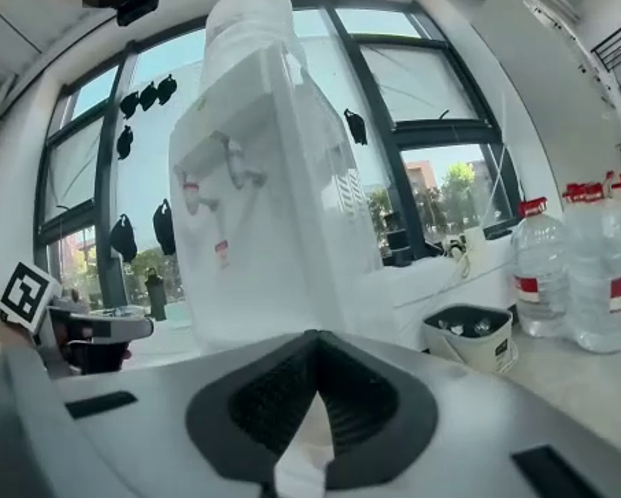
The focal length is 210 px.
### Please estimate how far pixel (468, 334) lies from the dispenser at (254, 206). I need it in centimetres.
70.6

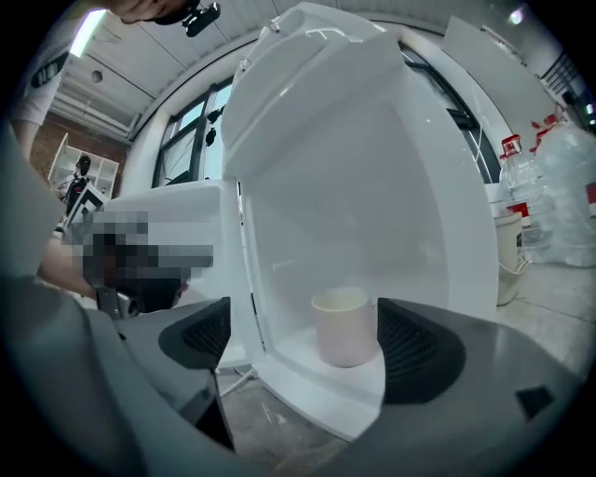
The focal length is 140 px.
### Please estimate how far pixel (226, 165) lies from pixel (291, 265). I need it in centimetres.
20.9

